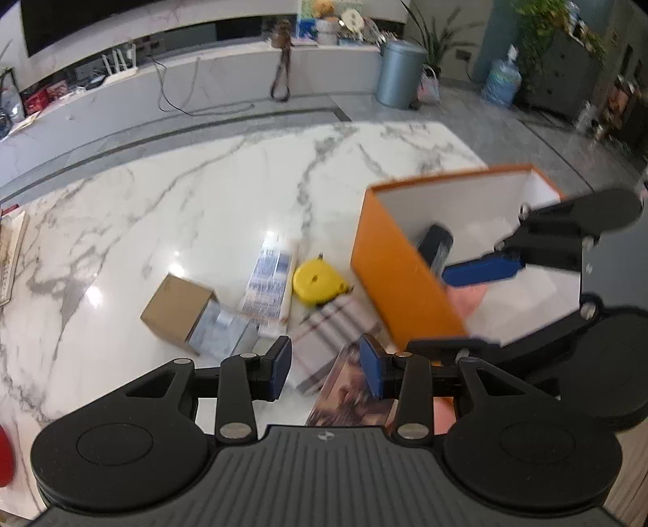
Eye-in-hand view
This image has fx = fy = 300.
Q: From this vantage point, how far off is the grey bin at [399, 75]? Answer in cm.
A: That's 138.6 centimetres.
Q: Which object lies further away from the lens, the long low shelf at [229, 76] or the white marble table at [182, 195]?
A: The long low shelf.
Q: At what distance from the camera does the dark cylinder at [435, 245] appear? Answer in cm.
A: It's about 33.3 centimetres away.
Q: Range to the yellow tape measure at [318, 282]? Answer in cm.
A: Depth: 31.4 centimetres.
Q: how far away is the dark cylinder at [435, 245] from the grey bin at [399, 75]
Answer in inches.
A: It comes to 59.5 inches.
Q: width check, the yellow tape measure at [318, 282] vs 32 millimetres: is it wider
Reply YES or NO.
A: YES.
